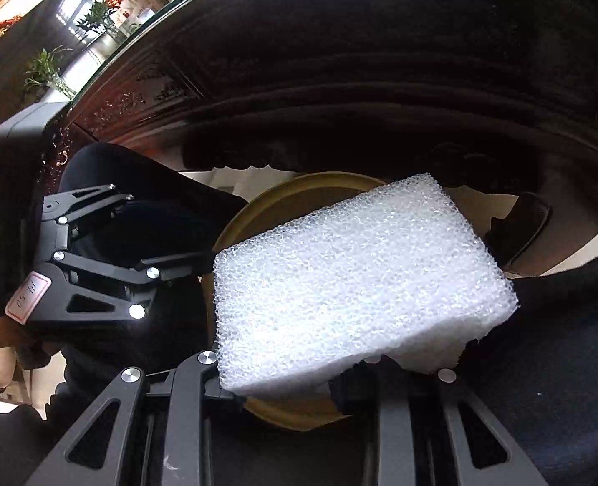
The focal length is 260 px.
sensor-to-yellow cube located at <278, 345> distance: yellow cube not found
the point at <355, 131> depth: 23.6 centimetres
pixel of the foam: <354, 283>
